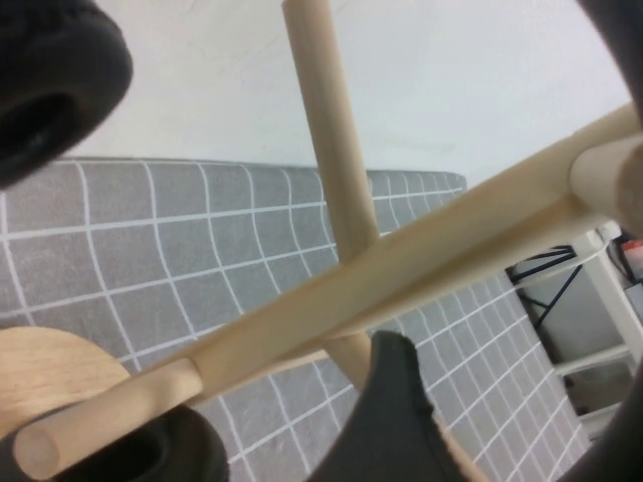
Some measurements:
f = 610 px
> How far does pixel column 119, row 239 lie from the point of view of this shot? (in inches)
13.9in
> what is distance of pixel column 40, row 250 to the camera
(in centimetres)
31.2cm
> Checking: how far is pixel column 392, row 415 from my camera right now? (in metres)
0.081m
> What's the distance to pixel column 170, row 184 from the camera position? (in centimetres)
40.2cm
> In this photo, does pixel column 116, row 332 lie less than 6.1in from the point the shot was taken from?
Nope
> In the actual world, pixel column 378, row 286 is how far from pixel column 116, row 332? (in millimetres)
204mm
